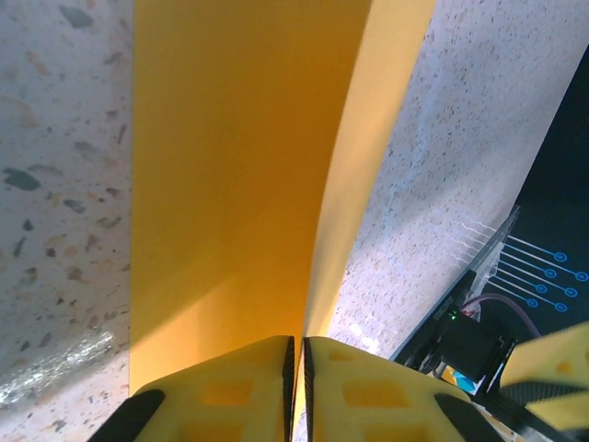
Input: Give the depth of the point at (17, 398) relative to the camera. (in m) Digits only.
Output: 0.072
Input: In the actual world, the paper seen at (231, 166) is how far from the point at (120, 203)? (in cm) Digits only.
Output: 2.6
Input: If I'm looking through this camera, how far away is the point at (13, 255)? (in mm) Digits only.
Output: 60
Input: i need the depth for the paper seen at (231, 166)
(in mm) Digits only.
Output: 86
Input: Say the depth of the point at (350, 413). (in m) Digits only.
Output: 0.057
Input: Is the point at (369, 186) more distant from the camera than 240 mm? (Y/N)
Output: N
